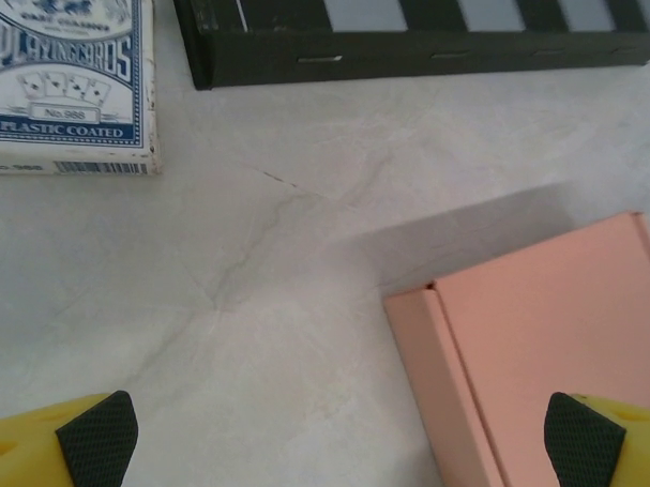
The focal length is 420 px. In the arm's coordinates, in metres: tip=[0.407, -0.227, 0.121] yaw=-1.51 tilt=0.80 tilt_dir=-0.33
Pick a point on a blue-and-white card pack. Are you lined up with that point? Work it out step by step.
Blue-and-white card pack: at (75, 80)
Spot straight below the gripper: (254, 397)
Gap right in the image: about -0.081 m
Gap up in the image: about 0.121 m
Image right, in the arm's axes = (cos(yaw), sin(yaw)) = (cos(-1.51), sin(-1.51)) = (0.061, -0.998)
Image up, in the arm's axes = (-sin(yaw), cos(yaw)) = (0.998, 0.061)
Move = gap right * image right + gap up * image up = -0.081 * (0.061, -0.998) + 0.121 * (0.998, 0.061) = (0.116, 0.088) m
New position = tip + move = (0.407, -0.227) + (0.116, 0.088) = (0.523, -0.139) m
Distance to move = sqrt(0.116^2 + 0.088^2) = 0.146 m
Lined up (within 0.02 m)? 0.146 >= 0.02, so no
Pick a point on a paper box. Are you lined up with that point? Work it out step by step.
Paper box: at (557, 322)
Spot straight below the gripper: (254, 397)
Gap right in the image: about 0.131 m
Gap up in the image: about 0.031 m
Image right, in the arm's axes = (cos(yaw), sin(yaw)) = (cos(-1.51), sin(-1.51)) = (0.061, -0.998)
Image up, in the arm's axes = (-sin(yaw), cos(yaw)) = (0.998, 0.061)
Move = gap right * image right + gap up * image up = 0.131 * (0.061, -0.998) + 0.031 * (0.998, 0.061) = (0.039, -0.129) m
New position = tip + move = (0.407, -0.227) + (0.039, -0.129) = (0.446, -0.356) m
Distance to move = sqrt(0.039^2 + (-0.129)^2) = 0.135 m
Lined up (within 0.02 m)? 0.135 >= 0.02, so no
